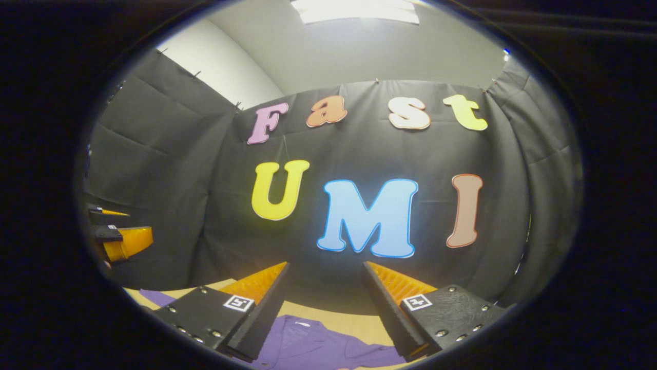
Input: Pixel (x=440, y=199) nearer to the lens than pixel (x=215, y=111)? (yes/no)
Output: Yes
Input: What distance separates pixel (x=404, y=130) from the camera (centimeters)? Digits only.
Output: 65.2
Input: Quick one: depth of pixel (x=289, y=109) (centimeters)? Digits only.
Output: 96.2
